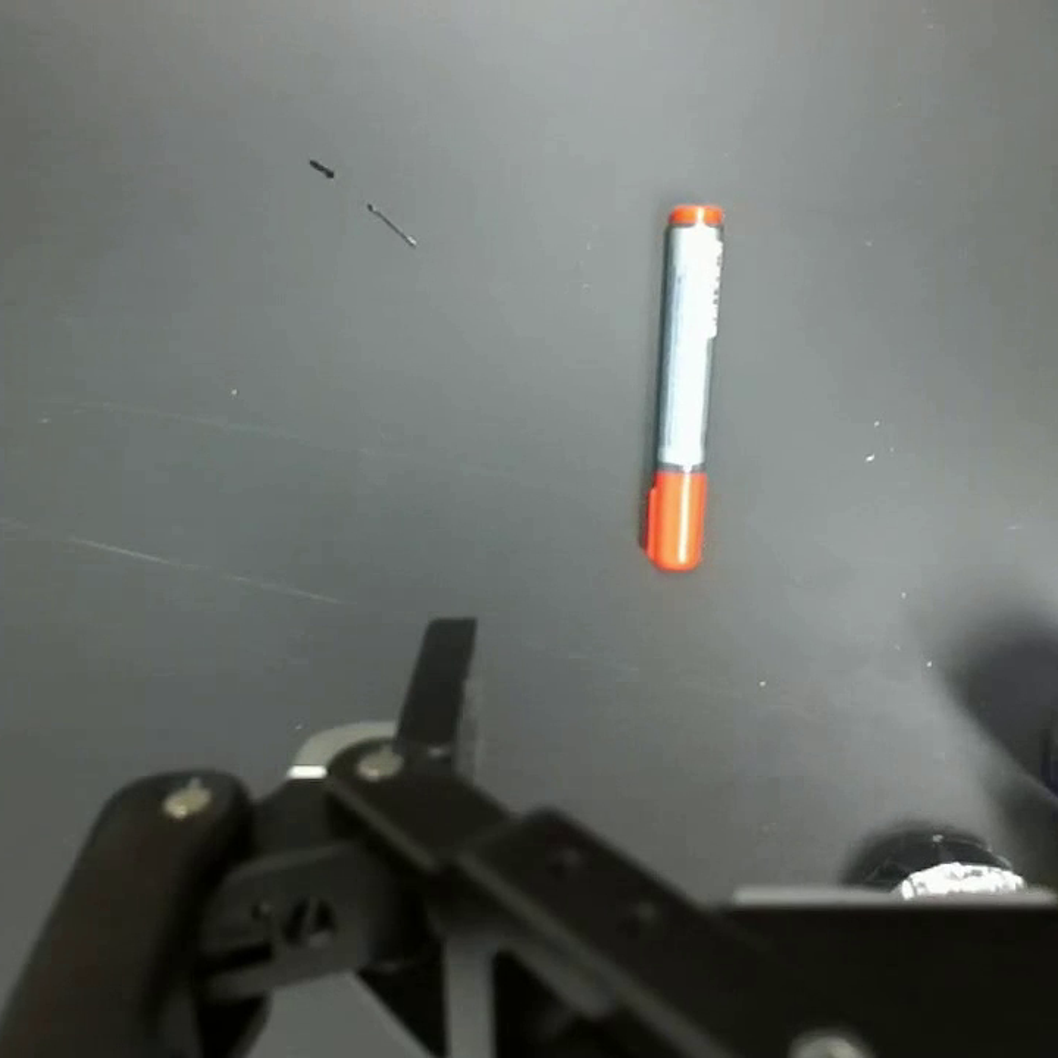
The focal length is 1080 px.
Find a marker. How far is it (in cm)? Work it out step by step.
Position in the image: (695, 225)
Edges: (672, 569), (697, 205)
Apparent size = sqrt((697 - 672)^2 + (569 - 205)^2) = 365 px
True size ≈ 13.2 cm
Depth = focal length * true size / apparent size = 1080 * 13.2 / 365 = 39.1 cm
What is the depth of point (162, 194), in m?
0.39
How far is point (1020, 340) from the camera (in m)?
0.41
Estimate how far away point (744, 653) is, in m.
0.43
